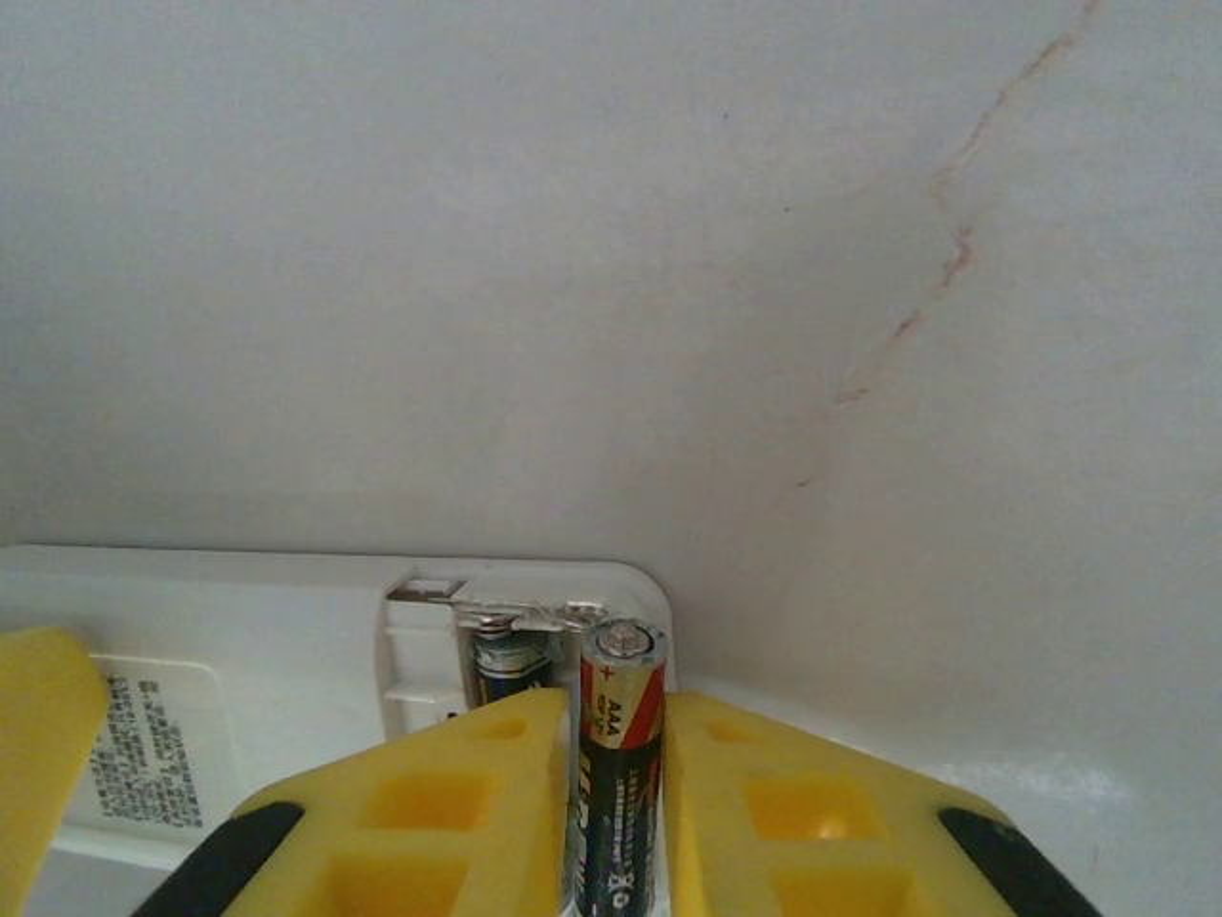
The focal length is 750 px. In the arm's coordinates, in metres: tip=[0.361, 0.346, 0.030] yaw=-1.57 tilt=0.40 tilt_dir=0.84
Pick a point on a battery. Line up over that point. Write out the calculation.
Battery: at (510, 658)
Spot straight below the gripper: (618, 727)
Gap right in the image ≈ -0.015 m
Gap up in the image ≈ 0.007 m
Image right, in the arm's axes = (cos(yaw), sin(yaw)) = (cos(-1.57), sin(-1.57)) = (0.001, -1.000)
Image up, in the arm's axes = (-sin(yaw), cos(yaw)) = (1.000, 0.001)
Move = gap right * image right + gap up * image up = -0.015 * (0.001, -1.000) + 0.007 * (1.000, 0.001) = (0.007, 0.015) m
New position = tip + move = (0.361, 0.346) + (0.007, 0.015) = (0.368, 0.361) m
Length of the move = sqrt(0.007^2 + 0.015^2) = 0.017 m
Already lined up (within 0.02 m)? 0.017 < 0.02, so yes
